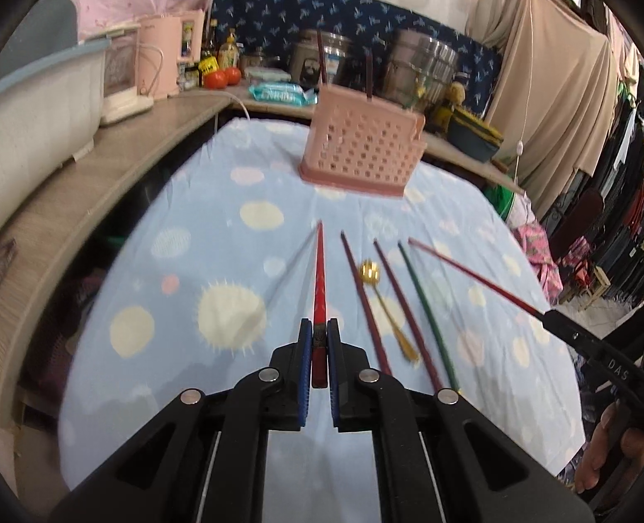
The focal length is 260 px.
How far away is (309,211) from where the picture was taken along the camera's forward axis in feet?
1.050

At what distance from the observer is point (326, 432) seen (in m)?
0.157

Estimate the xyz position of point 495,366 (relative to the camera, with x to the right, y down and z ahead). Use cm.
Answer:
(20.3, 12.3, 22.8)

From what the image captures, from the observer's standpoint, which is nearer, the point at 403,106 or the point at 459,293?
the point at 459,293

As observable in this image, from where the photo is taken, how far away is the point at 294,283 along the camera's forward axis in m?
0.241

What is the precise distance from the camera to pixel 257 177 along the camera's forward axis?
34.0cm

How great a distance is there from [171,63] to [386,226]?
639mm

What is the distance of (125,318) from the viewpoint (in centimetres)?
16.7

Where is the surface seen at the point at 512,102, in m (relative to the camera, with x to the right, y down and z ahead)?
(0.950, -0.782, 0.808)

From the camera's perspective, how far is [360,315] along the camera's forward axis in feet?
0.775

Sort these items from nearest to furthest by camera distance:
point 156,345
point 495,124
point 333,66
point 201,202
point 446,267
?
point 156,345, point 201,202, point 446,267, point 333,66, point 495,124

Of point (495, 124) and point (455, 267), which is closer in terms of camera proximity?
point (455, 267)

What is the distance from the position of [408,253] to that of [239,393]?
29.1 centimetres

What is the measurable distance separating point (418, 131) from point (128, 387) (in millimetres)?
506

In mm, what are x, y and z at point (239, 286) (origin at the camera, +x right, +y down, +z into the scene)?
(-75, 22, 222)

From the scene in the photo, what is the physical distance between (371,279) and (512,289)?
273 mm

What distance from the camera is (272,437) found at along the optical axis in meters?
0.145

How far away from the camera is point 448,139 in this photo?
2.700ft

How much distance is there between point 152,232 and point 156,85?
488 mm

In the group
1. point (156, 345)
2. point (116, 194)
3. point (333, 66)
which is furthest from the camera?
point (333, 66)

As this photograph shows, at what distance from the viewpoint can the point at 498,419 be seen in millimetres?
181

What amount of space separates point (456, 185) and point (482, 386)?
1.683 ft

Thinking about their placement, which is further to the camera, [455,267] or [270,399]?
[455,267]
